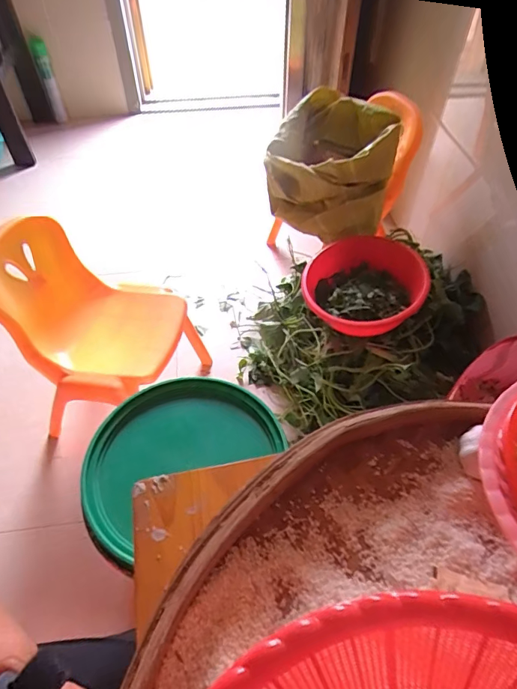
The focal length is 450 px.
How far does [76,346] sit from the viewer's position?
1006 millimetres

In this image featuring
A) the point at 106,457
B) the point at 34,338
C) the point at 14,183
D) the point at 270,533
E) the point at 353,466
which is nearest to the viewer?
the point at 270,533

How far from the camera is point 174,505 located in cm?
44.2

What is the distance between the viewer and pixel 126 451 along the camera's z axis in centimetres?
71.6

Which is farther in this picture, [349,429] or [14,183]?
[14,183]

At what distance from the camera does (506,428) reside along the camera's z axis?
0.397 metres

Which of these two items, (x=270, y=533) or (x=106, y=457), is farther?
(x=106, y=457)

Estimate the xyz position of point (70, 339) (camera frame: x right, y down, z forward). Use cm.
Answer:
(-42.7, -1.1, 101.6)

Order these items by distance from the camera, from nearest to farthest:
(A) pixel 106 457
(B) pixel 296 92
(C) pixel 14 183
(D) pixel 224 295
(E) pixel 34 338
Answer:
(A) pixel 106 457
(E) pixel 34 338
(D) pixel 224 295
(C) pixel 14 183
(B) pixel 296 92

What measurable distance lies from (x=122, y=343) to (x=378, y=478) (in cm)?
72.2

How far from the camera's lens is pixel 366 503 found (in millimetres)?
440

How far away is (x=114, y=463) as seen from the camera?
69.7cm

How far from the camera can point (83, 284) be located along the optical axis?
1068 mm

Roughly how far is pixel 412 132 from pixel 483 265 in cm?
45.9

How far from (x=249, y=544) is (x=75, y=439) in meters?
0.835

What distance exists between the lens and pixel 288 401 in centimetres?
118.9

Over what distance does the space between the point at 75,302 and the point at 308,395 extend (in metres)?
0.615

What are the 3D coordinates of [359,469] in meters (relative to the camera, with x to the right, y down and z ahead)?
(0.104, 0.130, 0.463)

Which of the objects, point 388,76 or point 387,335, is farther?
point 388,76

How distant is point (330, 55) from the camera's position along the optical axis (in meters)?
1.913

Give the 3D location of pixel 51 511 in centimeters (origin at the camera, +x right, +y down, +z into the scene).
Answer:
(-48.1, 38.7, 104.1)

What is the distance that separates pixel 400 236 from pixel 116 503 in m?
1.135

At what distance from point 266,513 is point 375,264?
934 mm
